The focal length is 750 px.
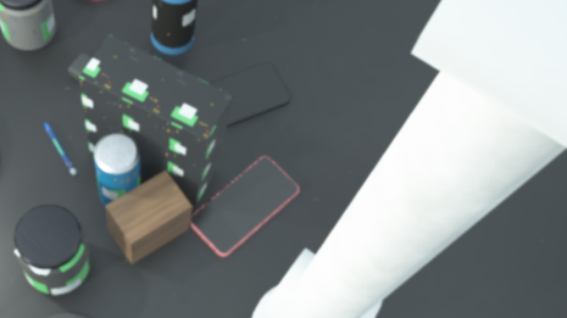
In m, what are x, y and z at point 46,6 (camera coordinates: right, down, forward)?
(-0.321, -0.208, 0.997)

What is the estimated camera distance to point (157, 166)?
93.8 centimetres

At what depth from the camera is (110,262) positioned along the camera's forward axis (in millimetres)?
939

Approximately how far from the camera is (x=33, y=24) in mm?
999

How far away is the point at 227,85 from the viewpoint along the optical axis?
1.072 m

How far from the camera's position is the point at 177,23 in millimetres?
1024

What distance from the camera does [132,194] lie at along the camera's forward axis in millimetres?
900

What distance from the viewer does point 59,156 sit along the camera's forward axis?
98.9cm

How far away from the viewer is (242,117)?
1.054 m

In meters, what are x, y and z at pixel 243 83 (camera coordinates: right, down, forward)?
(-0.059, -0.108, 1.078)

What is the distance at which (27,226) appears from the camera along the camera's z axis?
829mm
